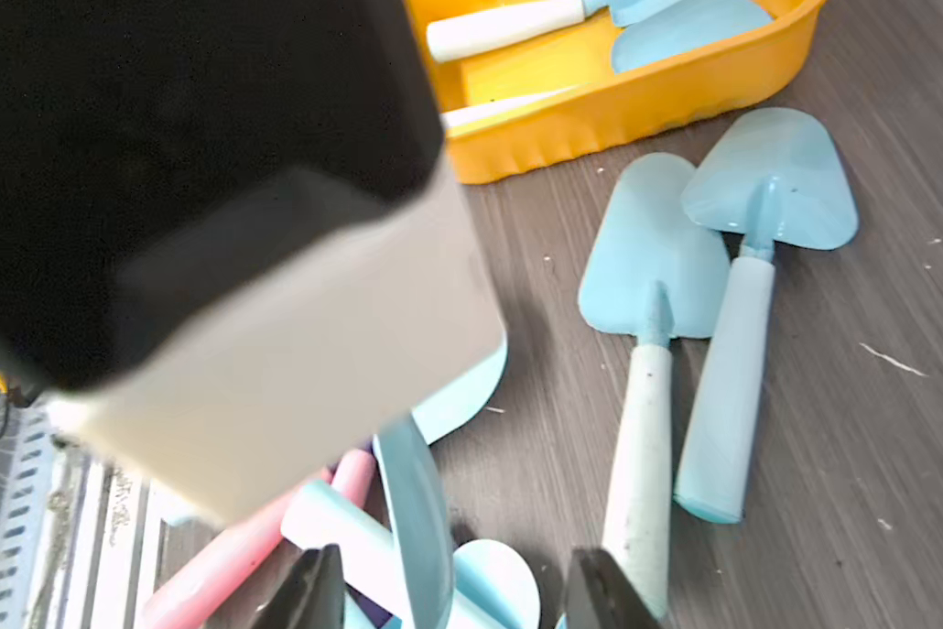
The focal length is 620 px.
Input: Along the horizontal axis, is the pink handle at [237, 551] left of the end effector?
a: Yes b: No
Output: a
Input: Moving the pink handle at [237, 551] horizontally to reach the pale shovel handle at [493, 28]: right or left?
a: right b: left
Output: a
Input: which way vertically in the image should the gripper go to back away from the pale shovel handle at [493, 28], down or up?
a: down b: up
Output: a
